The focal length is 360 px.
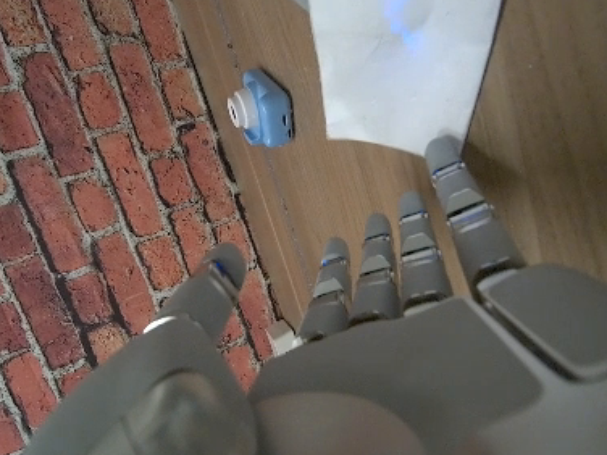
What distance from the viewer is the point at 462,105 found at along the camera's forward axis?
16.5 cm

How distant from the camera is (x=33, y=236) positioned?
2.003ft

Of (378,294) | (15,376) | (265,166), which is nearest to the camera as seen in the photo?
(378,294)

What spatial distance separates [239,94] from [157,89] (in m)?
0.39

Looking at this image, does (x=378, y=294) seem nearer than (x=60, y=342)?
Yes

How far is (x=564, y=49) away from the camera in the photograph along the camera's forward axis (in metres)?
0.12

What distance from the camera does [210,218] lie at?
71.2 cm

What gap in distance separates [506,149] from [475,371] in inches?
4.91

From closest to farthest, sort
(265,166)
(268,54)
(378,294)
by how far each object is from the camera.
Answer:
(378,294), (268,54), (265,166)

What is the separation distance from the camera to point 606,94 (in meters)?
0.12

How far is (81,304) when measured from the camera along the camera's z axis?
2.105 feet

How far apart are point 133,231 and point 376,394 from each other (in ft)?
2.24

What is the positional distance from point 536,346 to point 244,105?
0.33 metres

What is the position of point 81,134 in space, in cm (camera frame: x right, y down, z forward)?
(-38.4, -14.7, 62.5)

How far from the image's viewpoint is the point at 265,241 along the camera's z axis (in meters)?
0.66

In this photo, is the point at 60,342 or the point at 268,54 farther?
the point at 60,342

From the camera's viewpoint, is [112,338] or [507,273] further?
[112,338]

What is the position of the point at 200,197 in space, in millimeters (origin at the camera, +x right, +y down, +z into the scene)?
(-201, -53, 703)

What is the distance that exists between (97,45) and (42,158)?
0.20 m

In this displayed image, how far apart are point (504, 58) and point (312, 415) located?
14.5 centimetres

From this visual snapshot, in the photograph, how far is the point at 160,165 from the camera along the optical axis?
2.209 ft

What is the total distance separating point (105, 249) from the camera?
0.65 m

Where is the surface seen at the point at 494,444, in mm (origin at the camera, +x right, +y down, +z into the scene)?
(27, 28, 50)
